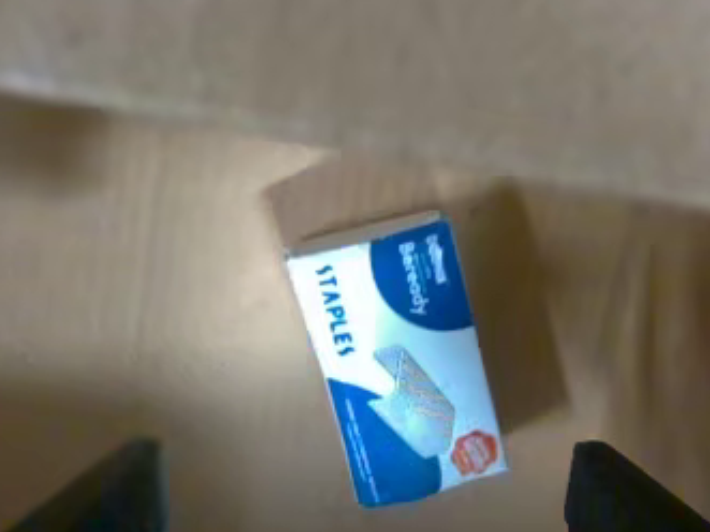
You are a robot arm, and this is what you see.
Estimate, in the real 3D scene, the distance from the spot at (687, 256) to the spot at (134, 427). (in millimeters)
123 millimeters.
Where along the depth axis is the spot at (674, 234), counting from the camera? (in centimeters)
14.5 centimeters.
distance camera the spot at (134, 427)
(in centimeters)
15.2 centimeters.
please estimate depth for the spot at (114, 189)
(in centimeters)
13.9 centimeters.
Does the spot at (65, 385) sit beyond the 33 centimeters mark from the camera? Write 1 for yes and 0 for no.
0
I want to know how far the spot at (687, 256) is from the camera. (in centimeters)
14.6 centimeters.
